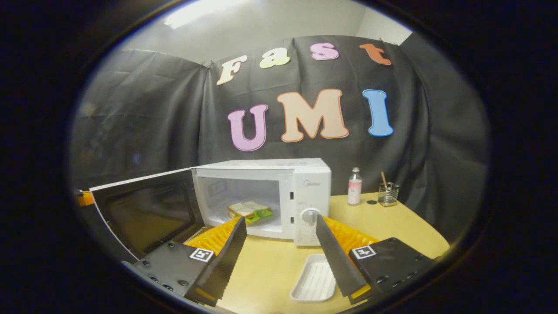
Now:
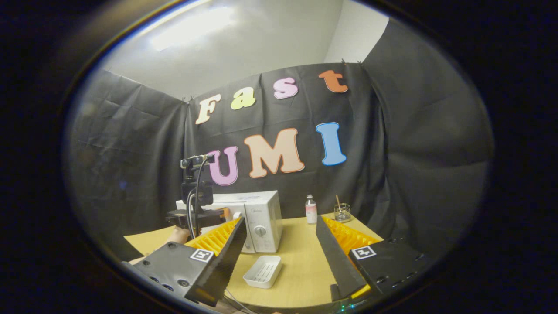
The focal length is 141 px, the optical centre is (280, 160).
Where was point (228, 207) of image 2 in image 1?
[265, 176]
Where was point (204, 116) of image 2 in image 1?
[227, 76]
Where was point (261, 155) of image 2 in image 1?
[297, 115]
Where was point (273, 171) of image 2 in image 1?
[312, 135]
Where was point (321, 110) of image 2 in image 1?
[367, 77]
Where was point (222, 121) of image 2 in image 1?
[249, 80]
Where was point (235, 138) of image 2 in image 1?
[264, 96]
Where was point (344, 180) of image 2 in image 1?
[389, 155]
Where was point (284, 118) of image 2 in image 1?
[326, 78]
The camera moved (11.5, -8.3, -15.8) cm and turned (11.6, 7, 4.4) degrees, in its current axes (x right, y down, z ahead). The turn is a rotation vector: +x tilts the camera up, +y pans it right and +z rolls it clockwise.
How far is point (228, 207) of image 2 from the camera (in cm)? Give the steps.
Same point in image 1: (265, 176)
Lens distortion: too large to triangulate
Depth ≈ 43.4 cm
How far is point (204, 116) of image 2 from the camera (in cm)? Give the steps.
Same point in image 1: (227, 76)
Lens distortion: too large to triangulate
Depth ≈ 111.1 cm
